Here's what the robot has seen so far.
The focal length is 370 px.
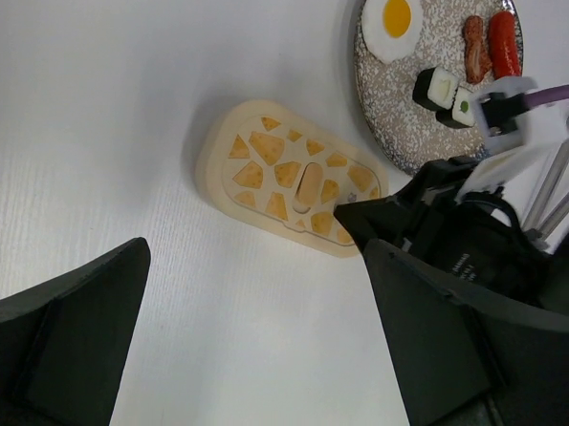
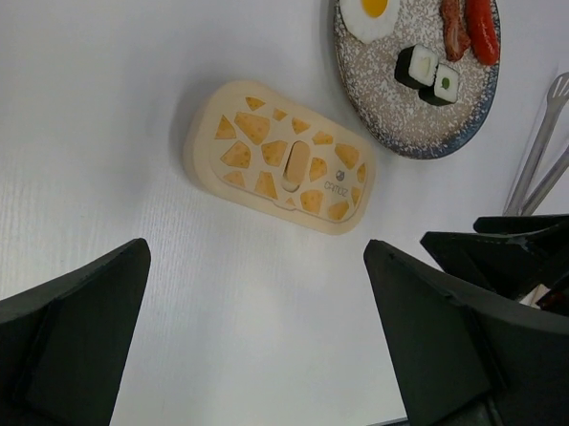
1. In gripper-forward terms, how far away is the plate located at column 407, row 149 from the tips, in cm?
Estimated 25 cm.
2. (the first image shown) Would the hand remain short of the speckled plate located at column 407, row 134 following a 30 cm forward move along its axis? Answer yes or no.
No
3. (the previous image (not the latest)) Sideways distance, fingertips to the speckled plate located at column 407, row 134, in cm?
Close to 16 cm to the right.
